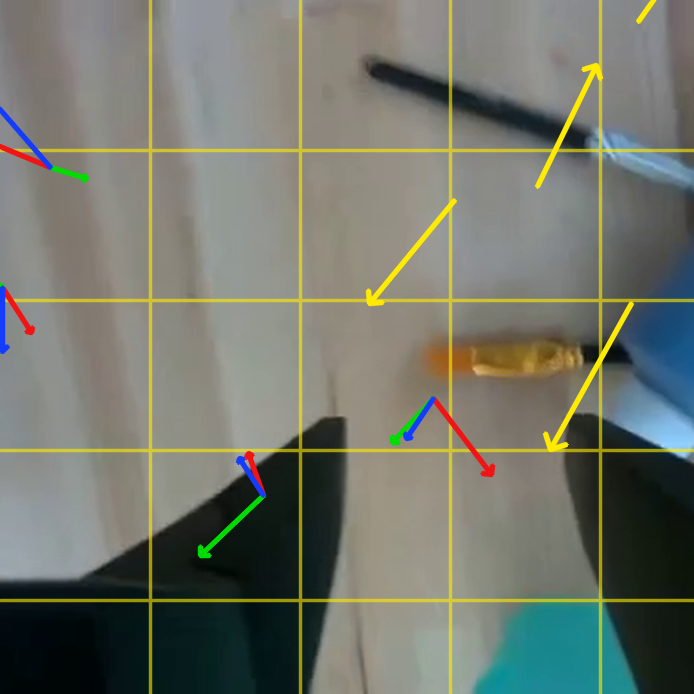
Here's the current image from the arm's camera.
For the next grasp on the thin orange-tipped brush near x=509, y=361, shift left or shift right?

Right

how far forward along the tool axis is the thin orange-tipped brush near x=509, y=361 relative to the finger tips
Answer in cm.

10.8 cm

